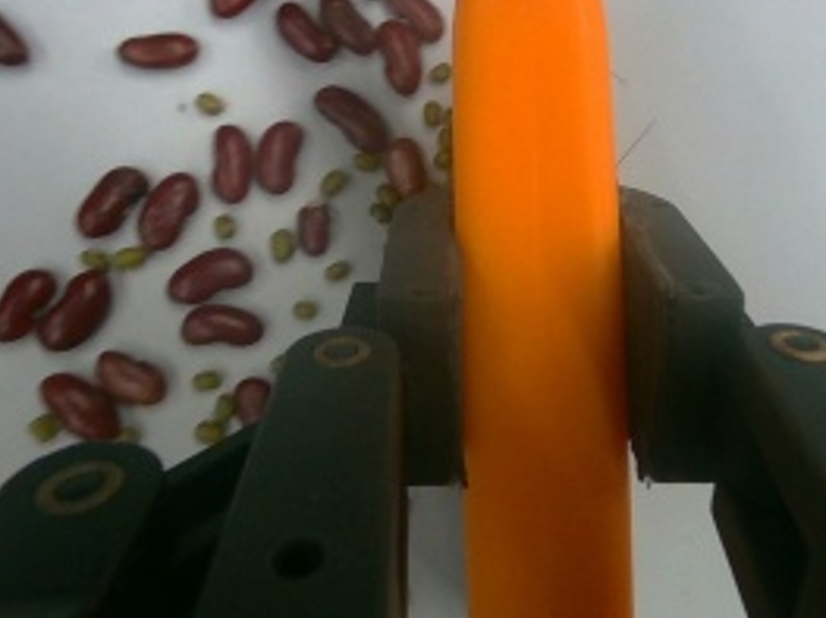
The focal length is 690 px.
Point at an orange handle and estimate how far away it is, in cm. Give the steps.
Pixel: (532, 167)
Opposite edges: (463, 256), (617, 251)
Span in pixels = √((617 - 463)² + (256 - 251)²) = 154 px
Real span ≈ 1.8 cm
Depth = focal length × real span / span in pixels = 690 × 1.8 / 154 = 8.1 cm
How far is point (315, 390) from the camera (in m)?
0.066
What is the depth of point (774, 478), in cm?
6.6
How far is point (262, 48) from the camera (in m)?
0.145
